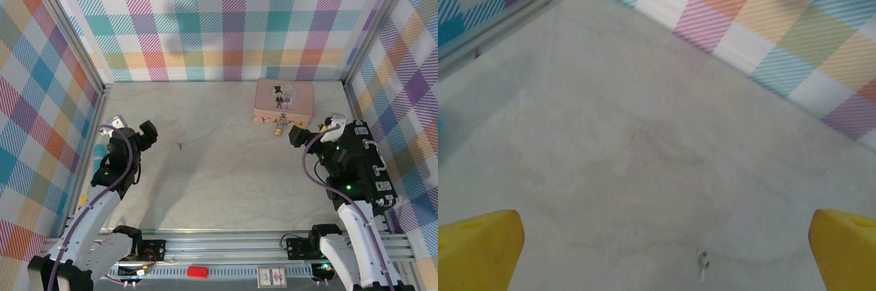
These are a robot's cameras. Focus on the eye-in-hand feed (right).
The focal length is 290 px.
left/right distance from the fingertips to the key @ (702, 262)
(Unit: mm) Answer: right: 43 mm
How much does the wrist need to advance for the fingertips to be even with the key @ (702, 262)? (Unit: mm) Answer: 146 mm
